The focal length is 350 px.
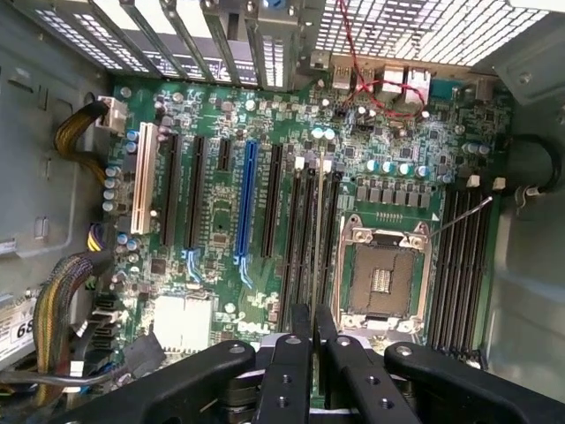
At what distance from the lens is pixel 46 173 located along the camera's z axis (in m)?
0.218

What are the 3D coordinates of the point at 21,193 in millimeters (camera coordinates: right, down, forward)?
(-151, -13, 200)

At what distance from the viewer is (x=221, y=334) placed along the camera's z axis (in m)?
0.284

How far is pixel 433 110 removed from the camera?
278 mm

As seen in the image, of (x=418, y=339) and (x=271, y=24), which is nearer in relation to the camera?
(x=271, y=24)

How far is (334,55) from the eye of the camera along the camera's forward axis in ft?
0.792

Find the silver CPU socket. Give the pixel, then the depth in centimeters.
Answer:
(380,275), 28.3 centimeters

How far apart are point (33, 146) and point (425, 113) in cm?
26.8

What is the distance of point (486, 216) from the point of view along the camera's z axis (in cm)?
28.0

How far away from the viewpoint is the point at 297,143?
0.278 m

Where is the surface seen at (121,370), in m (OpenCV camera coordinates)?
(-0.100, 0.096, 0.215)

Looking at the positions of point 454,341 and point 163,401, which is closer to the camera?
point 163,401

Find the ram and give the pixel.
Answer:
(317, 238)

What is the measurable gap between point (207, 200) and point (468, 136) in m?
0.218

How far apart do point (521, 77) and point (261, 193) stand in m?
0.190

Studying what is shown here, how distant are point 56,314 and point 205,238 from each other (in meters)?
0.114

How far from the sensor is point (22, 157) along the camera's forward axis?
198 millimetres

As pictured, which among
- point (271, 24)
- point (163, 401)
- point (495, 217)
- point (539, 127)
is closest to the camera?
point (163, 401)

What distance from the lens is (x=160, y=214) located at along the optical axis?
27.6 centimetres
